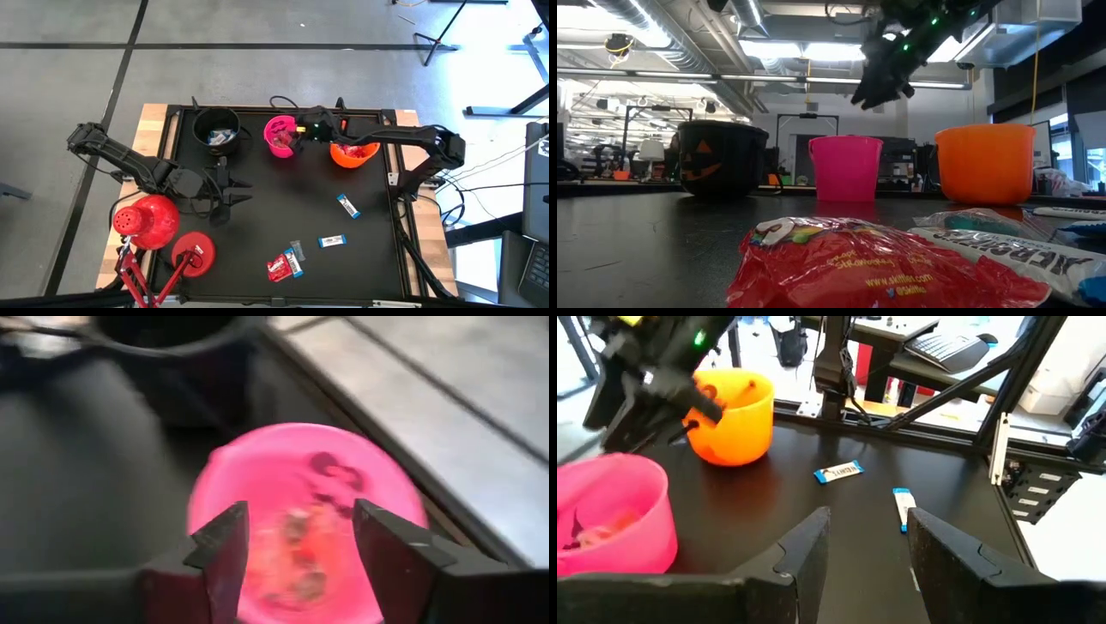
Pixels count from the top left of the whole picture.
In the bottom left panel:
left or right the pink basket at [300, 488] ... right
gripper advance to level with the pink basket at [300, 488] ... 15.4 cm
